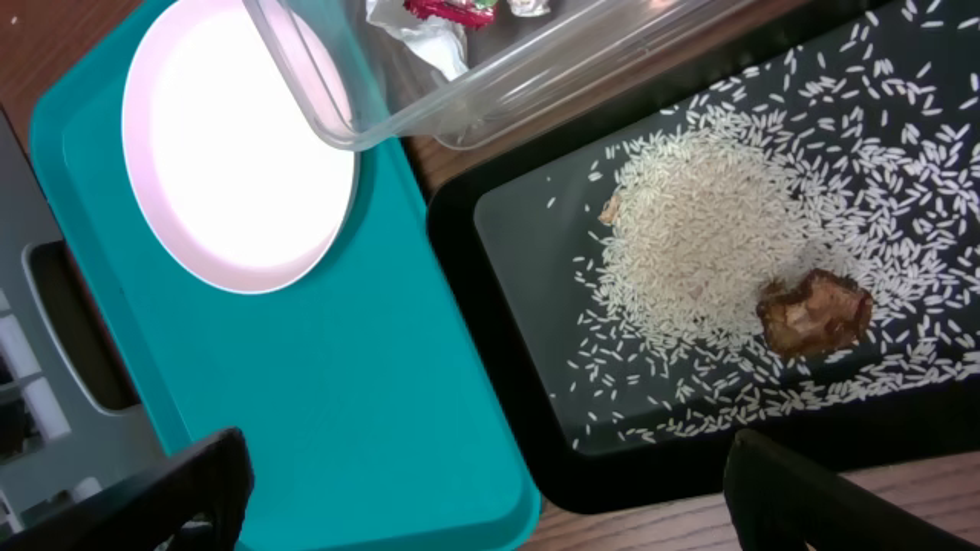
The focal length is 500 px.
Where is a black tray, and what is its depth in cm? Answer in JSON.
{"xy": [907, 426], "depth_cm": 23.2}
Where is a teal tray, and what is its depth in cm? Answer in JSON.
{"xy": [328, 365], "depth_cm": 34.5}
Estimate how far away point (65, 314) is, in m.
0.40
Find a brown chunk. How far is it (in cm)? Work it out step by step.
Pixel: (815, 316)
Opposite edges: (805, 277), (829, 353)
Size in pixels = √((829 − 805)² + (353 − 277)²) = 80 px
True size ≈ 3.6 cm
Distance = focal length × true size / size in pixels = 500 × 3.6 / 80 = 22.5 cm
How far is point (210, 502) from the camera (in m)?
0.08
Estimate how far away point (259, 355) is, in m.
0.37
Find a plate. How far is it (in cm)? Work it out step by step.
Pixel: (242, 185)
Opposite edges: (141, 44), (310, 269)
Size in pixels = √((310 − 141)² + (269 − 44)²) = 281 px
True size ≈ 18.2 cm
Distance = focal length × true size / size in pixels = 500 × 18.2 / 281 = 32.4 cm
